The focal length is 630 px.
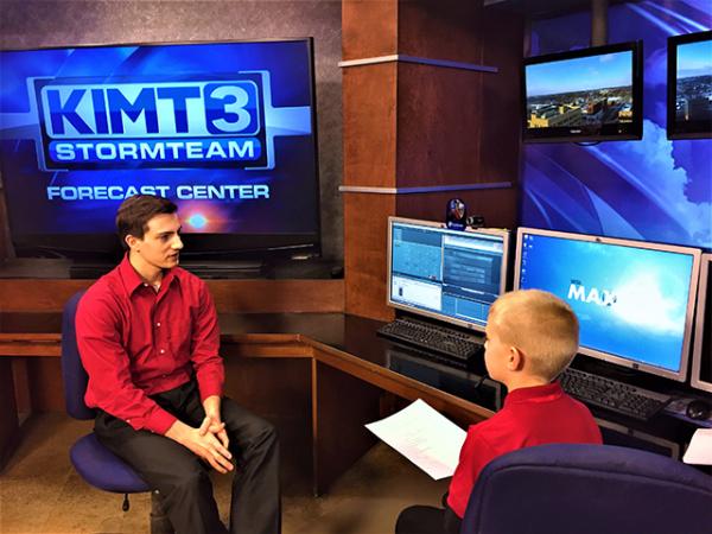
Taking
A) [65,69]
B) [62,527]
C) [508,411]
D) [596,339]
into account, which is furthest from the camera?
[65,69]

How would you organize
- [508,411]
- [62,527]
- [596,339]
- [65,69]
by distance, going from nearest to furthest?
[508,411] < [596,339] < [62,527] < [65,69]

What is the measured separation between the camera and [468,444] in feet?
4.04

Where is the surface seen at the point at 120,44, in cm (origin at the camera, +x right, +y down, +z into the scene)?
(-102, -96, 270)

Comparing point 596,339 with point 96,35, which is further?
point 96,35

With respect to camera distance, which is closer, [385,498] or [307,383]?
[385,498]

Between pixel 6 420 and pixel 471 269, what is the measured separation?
2204mm

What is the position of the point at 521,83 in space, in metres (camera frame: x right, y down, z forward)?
(0.67, -0.74, 2.52)

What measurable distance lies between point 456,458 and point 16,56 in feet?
8.20

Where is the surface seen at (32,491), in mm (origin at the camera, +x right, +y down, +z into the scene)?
(-1322, 920, 2559)

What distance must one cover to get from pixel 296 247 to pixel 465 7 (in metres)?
1.25

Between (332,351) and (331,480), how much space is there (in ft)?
2.27

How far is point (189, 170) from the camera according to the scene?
2822 millimetres

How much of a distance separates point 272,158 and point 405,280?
0.86 meters

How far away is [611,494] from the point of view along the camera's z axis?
0.76 metres

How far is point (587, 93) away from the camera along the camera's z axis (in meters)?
2.33

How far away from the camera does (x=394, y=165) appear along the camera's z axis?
2445 mm

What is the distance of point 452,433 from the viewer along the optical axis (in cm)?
179

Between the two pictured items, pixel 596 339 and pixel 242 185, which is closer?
pixel 596 339

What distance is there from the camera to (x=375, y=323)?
256cm

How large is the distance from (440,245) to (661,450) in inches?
40.6

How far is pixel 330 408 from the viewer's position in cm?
253

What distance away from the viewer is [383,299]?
260 cm
